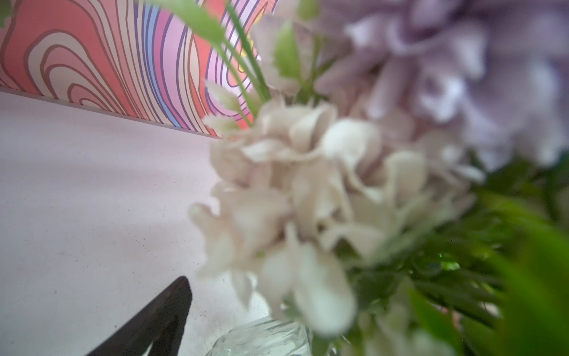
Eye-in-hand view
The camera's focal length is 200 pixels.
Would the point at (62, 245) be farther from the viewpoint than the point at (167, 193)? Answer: no
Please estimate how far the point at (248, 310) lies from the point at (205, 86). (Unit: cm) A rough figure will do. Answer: Close to 47 centimetres.
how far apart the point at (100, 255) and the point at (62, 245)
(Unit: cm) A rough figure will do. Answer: ~4 centimetres
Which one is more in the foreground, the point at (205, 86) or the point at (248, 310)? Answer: I'd say the point at (248, 310).
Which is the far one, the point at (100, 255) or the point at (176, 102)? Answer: The point at (176, 102) is farther.
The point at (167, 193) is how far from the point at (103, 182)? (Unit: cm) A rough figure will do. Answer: roughly 9 centimetres
